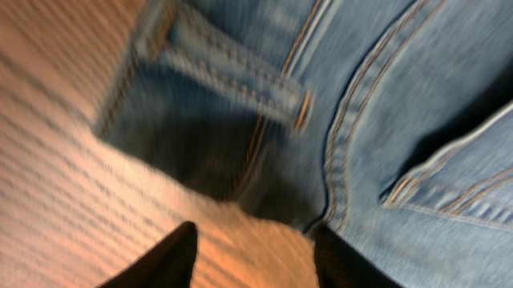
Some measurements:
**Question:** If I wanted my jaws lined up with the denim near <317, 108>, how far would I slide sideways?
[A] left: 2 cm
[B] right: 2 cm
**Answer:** [B]

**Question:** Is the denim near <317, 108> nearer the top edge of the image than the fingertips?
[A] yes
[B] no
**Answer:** [A]

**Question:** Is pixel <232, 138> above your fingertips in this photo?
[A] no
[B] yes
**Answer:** [B]

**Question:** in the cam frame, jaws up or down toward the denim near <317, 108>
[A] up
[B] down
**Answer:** [A]

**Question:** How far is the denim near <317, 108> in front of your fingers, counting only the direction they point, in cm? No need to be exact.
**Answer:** 2 cm.

